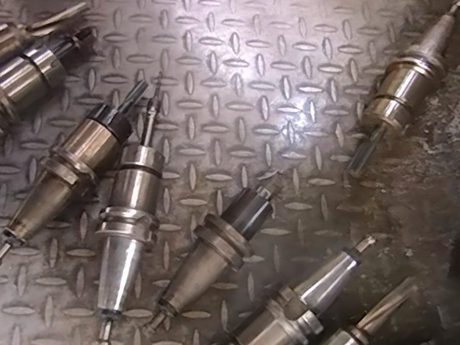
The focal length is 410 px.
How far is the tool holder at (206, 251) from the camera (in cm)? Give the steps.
Endpoints: (281, 172), (148, 331)
Physical span: about 21.2 cm
Apparent span = sqrt((281 - 148)^2 + (331 - 172)^2) = 207 px
Depth = focal length * physical span / apparent span = 410 * 21.2 / 207 = 42.0 cm
